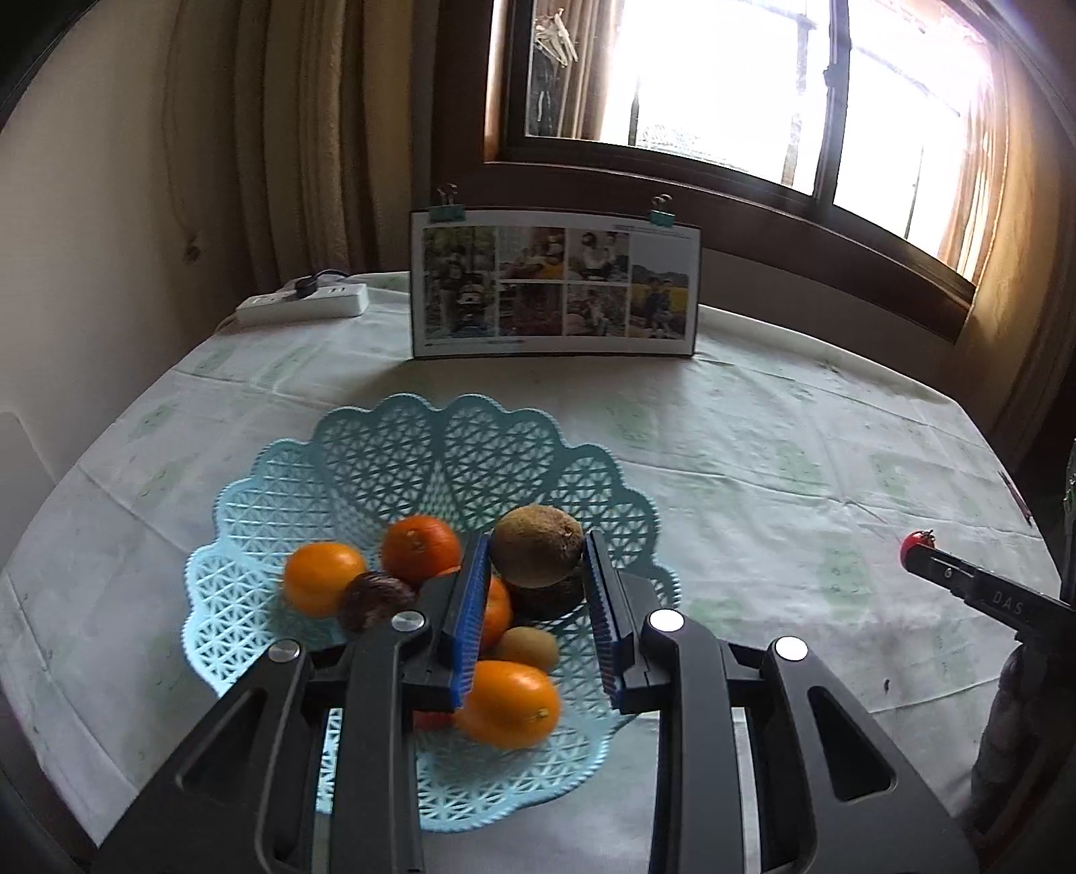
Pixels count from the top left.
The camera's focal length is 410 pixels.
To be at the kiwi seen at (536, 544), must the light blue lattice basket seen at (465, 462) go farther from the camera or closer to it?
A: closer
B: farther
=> A
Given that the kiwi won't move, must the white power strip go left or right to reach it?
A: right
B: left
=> A
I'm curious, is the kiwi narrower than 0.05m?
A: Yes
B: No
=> A
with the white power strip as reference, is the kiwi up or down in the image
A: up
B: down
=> B
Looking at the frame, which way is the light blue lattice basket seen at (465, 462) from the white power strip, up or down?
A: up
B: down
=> B
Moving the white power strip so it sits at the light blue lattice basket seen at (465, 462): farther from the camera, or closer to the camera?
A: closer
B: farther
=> A
